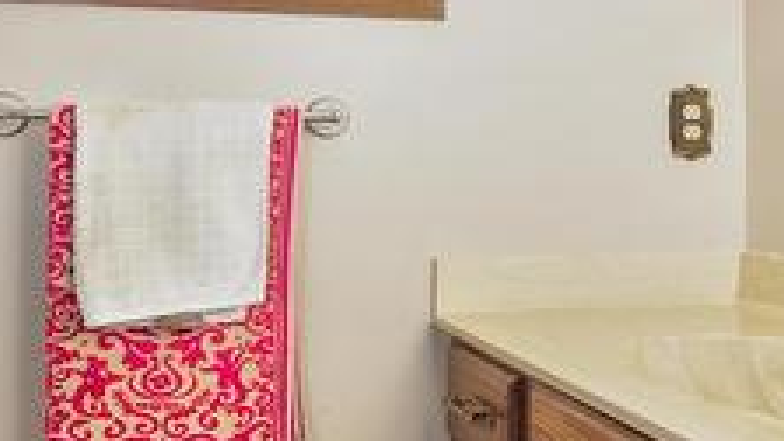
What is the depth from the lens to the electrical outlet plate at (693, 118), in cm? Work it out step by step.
Edge pixels: (690, 85), (690, 162)
Physical span parallel to the image plane ≈ 14.0 cm
Span in the image = 162 − 85 = 77 px
Focal length ≈ 1000 px
Depth = focal length × physical span / span in the image = 1000 × 14.0 / 77 = 181.8 cm
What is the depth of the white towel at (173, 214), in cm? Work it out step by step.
Edge pixels: (173, 99), (173, 320)
Physical span parallel to the image plane ≈ 32.4 cm
Span in the image = 320 − 99 = 221 px
Depth = focal length × physical span / span in the image = 1000 × 32.4 / 221 = 146.6 cm
